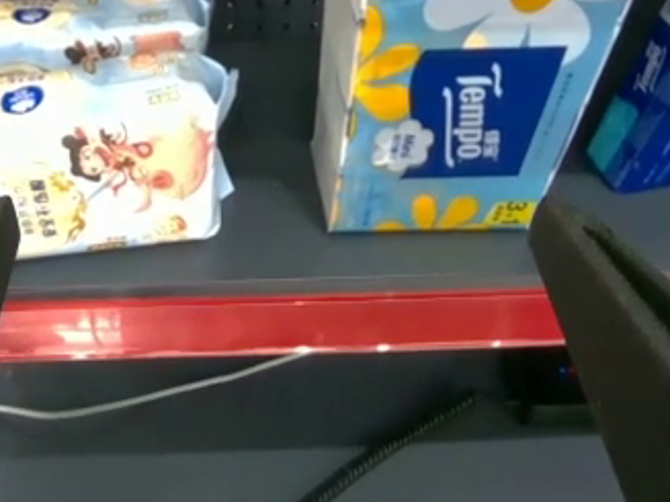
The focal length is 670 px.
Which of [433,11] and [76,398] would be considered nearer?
[433,11]

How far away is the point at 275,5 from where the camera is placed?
0.58 meters

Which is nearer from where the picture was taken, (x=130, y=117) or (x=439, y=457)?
(x=130, y=117)

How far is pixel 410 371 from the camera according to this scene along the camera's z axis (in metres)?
0.87

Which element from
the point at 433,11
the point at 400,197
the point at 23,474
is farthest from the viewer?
the point at 23,474

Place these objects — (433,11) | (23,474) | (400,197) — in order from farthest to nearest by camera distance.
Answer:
(23,474) > (400,197) > (433,11)

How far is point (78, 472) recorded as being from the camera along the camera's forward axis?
28.49 inches

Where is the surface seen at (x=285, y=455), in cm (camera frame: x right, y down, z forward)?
(-5.7, 23.3, 77.3)

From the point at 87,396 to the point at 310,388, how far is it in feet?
0.89

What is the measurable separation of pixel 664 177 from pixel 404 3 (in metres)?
0.27

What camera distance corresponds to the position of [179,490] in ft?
2.39

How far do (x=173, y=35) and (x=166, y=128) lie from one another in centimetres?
9.5

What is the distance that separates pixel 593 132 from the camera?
542mm

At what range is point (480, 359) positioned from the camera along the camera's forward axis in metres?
0.89

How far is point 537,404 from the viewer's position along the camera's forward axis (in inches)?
32.54

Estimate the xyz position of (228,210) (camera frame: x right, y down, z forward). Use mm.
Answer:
(-72, -27, 453)

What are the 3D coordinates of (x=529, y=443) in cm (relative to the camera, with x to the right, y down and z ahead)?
(21.8, 22.1, 82.8)

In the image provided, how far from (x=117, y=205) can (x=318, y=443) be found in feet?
1.60

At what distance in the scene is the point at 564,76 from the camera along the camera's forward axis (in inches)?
15.02

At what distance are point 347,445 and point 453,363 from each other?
0.594 feet

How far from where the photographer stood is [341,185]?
413 mm

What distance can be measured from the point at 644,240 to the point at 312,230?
214 mm
